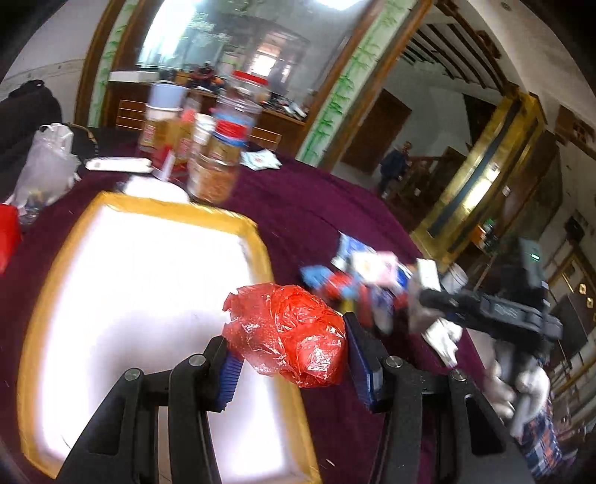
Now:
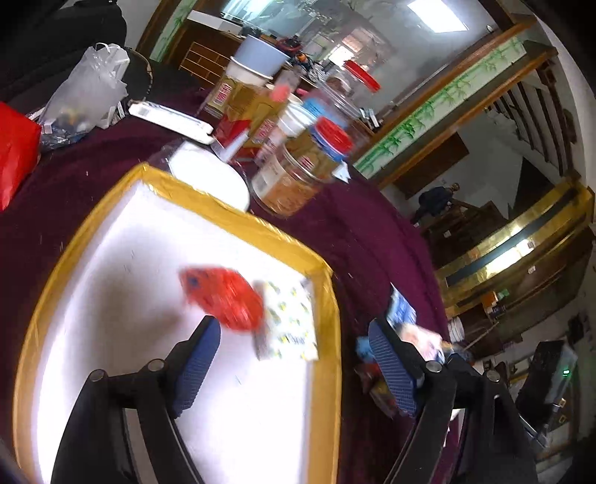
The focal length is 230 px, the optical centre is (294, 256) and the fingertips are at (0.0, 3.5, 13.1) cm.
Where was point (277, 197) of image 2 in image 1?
[206, 189]
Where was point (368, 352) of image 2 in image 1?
[317, 278]
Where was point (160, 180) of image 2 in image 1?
[116, 198]
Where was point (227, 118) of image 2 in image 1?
[156, 149]
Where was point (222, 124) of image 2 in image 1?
[156, 155]
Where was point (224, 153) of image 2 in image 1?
[162, 175]
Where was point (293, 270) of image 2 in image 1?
[227, 233]
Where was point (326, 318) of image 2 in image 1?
[257, 257]
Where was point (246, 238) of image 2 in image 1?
[185, 220]
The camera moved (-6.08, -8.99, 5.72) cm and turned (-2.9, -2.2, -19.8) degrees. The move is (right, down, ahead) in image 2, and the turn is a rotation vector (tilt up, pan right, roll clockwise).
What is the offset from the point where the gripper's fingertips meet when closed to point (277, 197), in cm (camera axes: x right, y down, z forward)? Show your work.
In image 1: (206, 189)
Lens distortion: too large to triangulate
Estimated depth ≈ 28.1 cm
Right of the camera ≈ -2.1 cm
Down from the camera ≈ -7.4 cm
From the fingertips = (right, down, depth) − fingertips = (-2.1, -7.4, 28.1) − (0.0, 3.5, 13.1) = (-2.1, -10.9, 15.0) cm
If I closed now, would that point be between the fingertips? no
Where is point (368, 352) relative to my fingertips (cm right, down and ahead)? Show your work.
In image 1: (317, 278)
Lens distortion: too large to triangulate
Estimated depth ≈ 25.0 cm
Right of the camera ≈ 9.0 cm
Down from the camera ≈ 11.5 cm
From the fingertips = (right, down, depth) − fingertips = (9.0, 11.5, 25.0) − (0.0, 3.5, 13.1) = (9.0, 8.0, 11.9) cm
If I closed now, would that point be between the fingertips? no
